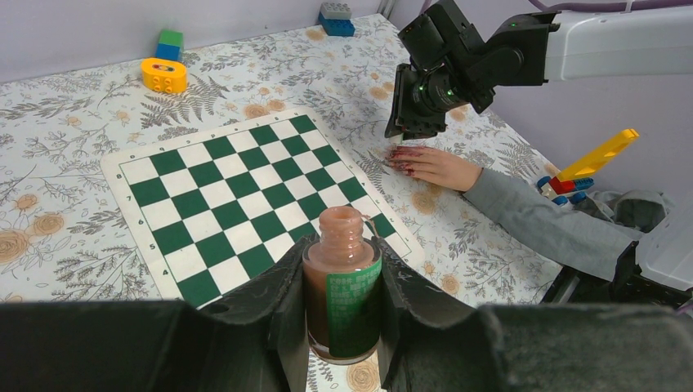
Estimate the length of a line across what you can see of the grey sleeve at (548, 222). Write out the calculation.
Real span: about 8.3 cm
Edge pixels: (536, 251), (556, 205)
Span in pixels = sqrt((556 - 536)^2 + (251 - 205)^2) = 50 px
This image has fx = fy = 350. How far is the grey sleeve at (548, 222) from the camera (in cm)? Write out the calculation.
Distance = focal length * real span / span in pixels = 350 * 8.3 / 50 = 58.1 cm
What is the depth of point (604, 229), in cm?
57.4
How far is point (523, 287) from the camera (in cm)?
54.8
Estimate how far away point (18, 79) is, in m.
0.489
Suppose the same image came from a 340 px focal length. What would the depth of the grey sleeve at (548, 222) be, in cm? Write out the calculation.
Distance = focal length * real span / span in pixels = 340 * 8.3 / 50 = 56.4 cm
